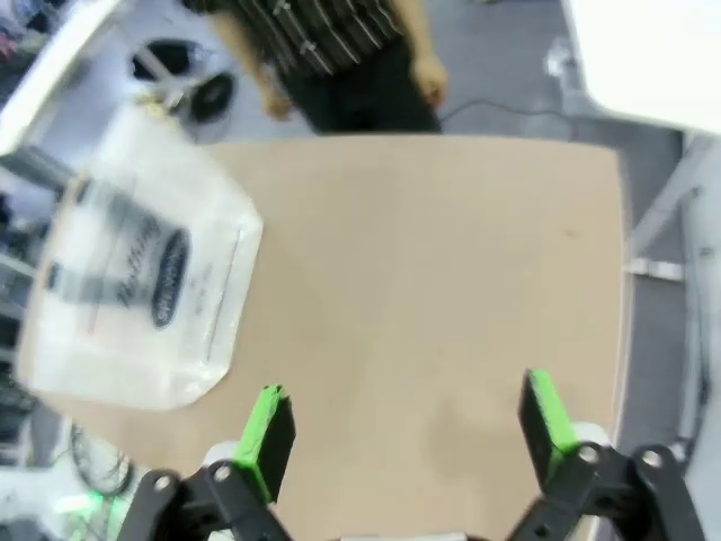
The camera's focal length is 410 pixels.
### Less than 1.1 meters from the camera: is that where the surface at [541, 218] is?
Yes

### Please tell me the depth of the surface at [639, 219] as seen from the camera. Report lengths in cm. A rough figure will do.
133

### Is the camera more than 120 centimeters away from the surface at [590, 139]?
Yes

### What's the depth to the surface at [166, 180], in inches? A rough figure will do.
20

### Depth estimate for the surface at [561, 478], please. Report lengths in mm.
73

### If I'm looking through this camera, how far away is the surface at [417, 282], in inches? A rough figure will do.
21

